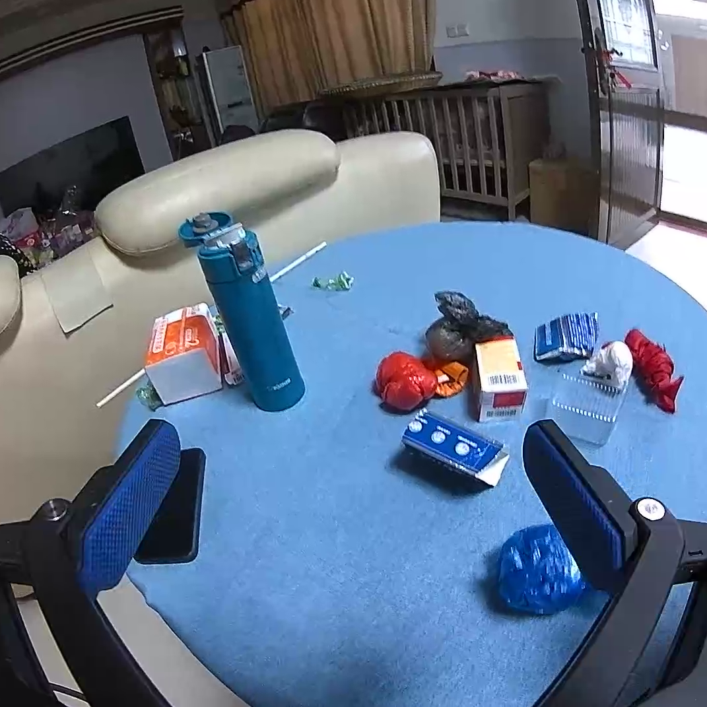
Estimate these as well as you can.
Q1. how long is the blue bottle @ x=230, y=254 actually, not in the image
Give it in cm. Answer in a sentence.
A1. The actual length of the blue bottle @ x=230, y=254 is close to 23.9 centimetres.

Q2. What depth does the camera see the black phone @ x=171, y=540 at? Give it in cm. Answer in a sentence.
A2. The range from the camera to the black phone @ x=171, y=540 is 31.4 centimetres.

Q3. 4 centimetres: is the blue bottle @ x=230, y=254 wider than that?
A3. Yes

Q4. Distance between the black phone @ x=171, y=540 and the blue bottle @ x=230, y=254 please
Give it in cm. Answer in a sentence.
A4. distance from the black phone @ x=171, y=540 to the blue bottle @ x=230, y=254 is roughly 28.2 centimetres

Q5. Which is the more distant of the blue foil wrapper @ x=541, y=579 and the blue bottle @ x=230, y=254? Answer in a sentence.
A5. Of the blue foil wrapper @ x=541, y=579 and the blue bottle @ x=230, y=254, the one with the larger depth is the blue bottle.

